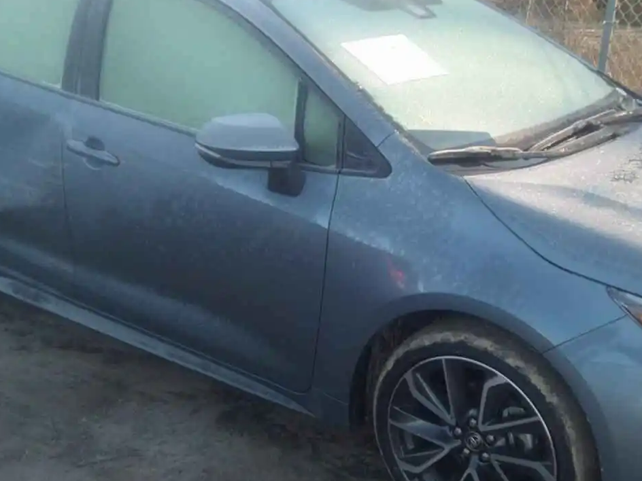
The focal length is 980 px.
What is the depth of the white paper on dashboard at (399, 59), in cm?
319.3
